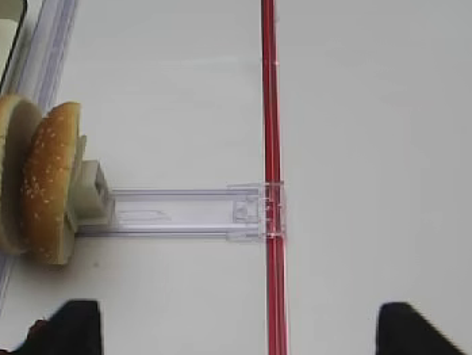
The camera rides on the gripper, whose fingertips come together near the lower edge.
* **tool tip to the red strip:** 256 mm
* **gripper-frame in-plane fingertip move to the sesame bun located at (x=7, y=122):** Left: 118 mm, down: 29 mm
